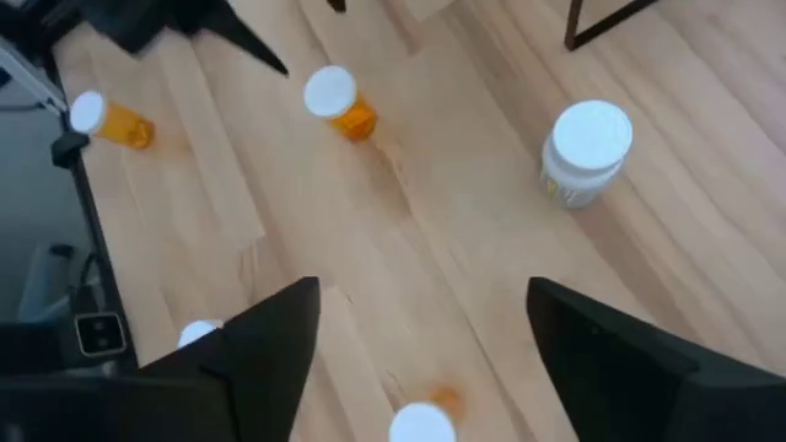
To tow the white bottle located at (591, 139) further from the centre of the photo, which side of it should the rope be tied to, left or right? Answer: right
If the two objects switched spots, which would shift left in the camera's view, the white bottle located at (591, 139) or the white cap located at (332, 87)? Answer: the white bottle
